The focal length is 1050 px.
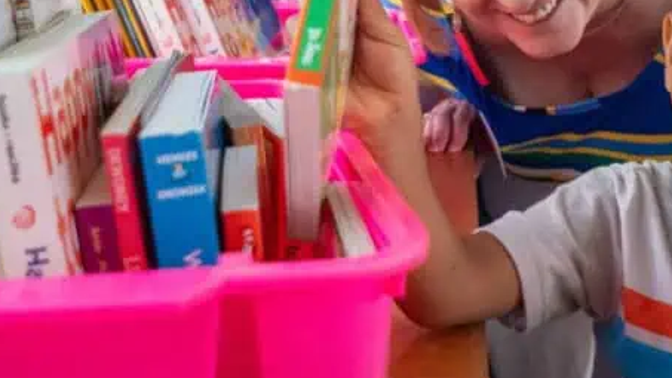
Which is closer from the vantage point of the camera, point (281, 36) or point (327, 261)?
point (327, 261)

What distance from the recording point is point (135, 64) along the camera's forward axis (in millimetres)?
866

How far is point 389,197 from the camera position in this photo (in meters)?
0.60

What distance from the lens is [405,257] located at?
1.63ft

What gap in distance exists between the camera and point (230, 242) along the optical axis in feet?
1.73

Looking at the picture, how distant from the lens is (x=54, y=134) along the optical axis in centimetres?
52

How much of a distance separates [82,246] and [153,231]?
40mm

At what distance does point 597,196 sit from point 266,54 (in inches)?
26.5

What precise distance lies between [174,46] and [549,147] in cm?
45

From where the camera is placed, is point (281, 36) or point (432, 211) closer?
point (432, 211)

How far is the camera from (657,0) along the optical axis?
4.15ft

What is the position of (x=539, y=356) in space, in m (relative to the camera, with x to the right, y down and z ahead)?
(0.22, 0.18, 1.11)

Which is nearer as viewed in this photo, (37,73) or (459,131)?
(37,73)

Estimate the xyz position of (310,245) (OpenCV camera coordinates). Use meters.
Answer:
(-0.01, 0.03, 0.60)

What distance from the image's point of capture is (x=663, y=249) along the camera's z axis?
0.86 m

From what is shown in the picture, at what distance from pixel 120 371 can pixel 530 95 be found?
0.88 metres

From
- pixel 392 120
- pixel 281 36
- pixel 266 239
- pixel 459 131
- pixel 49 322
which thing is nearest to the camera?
pixel 49 322

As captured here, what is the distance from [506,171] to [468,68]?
13cm

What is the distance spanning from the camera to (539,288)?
865mm

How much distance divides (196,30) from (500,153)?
1.30 feet

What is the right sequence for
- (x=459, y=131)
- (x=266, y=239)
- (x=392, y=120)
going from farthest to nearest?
1. (x=459, y=131)
2. (x=392, y=120)
3. (x=266, y=239)

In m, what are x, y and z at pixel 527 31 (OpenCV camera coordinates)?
(0.21, -0.17, 1.12)

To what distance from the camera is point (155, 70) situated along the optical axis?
70 centimetres
